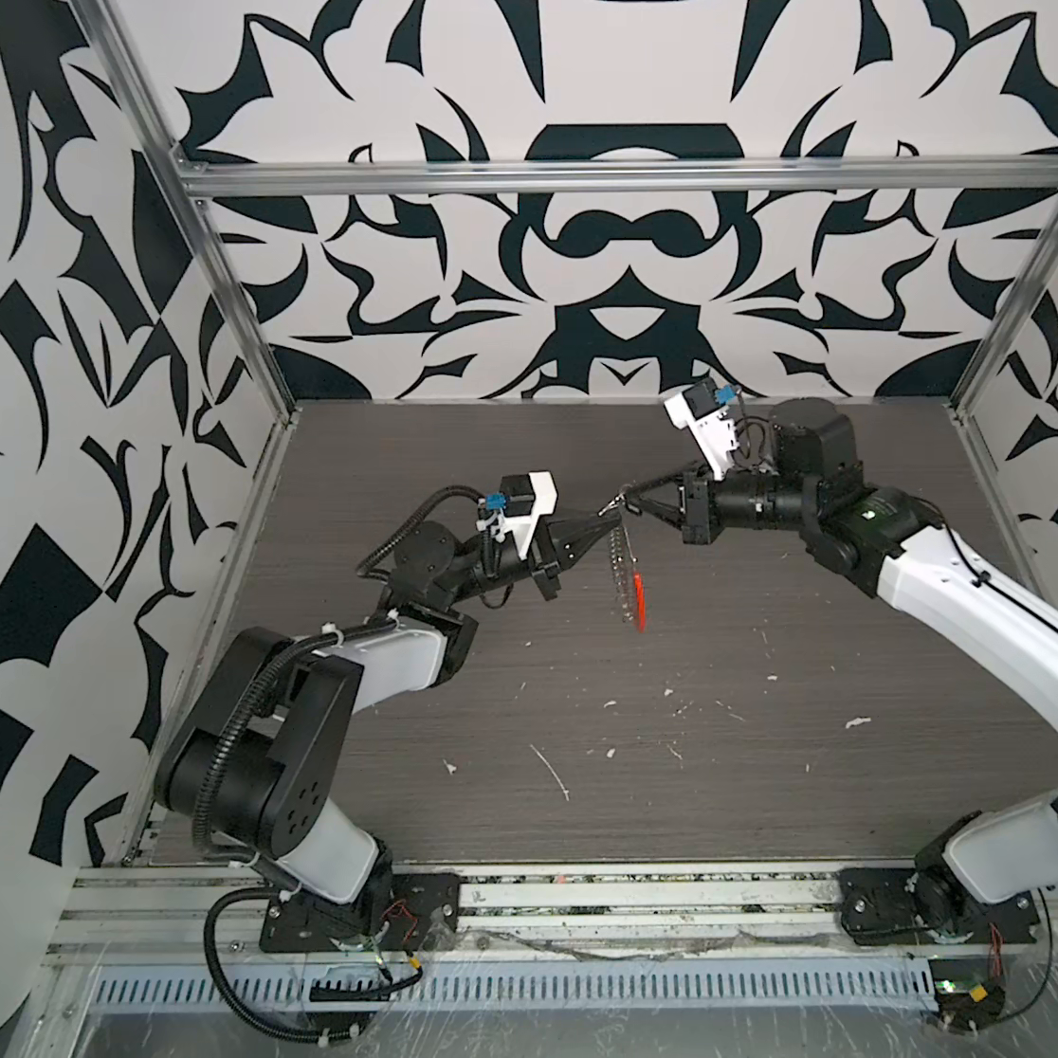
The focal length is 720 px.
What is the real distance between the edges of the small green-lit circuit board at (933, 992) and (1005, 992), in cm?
7.0
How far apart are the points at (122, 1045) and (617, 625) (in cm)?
65.8
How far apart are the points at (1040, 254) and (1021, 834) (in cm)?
84.1
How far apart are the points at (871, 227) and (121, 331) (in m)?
1.009
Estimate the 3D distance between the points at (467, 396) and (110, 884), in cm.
81.8
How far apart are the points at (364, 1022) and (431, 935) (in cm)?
8.9
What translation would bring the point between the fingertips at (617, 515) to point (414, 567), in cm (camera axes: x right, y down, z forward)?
-18.7, 4.2, -9.9
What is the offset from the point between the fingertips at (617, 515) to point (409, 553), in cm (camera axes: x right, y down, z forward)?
-19.4, 3.0, -9.4
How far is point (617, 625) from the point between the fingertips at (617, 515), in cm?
27.7
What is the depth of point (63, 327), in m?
0.771
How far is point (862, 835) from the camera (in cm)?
81.0
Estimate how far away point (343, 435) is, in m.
1.241
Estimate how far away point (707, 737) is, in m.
0.883
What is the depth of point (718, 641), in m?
0.961
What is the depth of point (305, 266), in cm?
108.4
